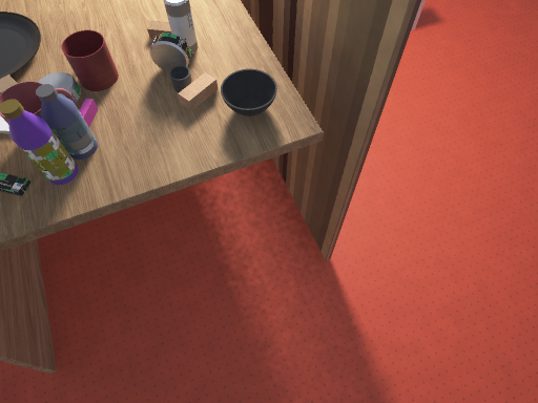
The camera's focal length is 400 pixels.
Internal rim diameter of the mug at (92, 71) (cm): 8
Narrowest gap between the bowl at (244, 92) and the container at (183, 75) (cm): 8
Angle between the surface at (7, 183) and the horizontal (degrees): 1
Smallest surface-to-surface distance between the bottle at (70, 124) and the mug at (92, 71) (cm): 12
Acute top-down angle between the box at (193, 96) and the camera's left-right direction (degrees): 50
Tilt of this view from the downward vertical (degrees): 30
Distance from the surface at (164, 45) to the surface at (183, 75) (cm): 7
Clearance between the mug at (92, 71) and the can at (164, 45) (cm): 8
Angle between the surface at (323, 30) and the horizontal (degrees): 90
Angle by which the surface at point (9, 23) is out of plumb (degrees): 74
